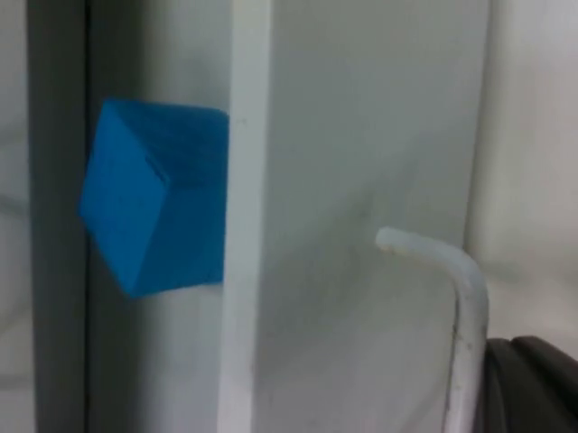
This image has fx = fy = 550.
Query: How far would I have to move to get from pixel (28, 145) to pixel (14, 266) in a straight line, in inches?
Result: 1.6 inches
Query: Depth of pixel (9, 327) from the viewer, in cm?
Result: 19.0 centimeters
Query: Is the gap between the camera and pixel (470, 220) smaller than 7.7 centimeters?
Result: No
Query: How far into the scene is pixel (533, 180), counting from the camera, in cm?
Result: 16.5 centimeters
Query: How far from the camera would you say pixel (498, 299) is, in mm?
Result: 175 millimeters
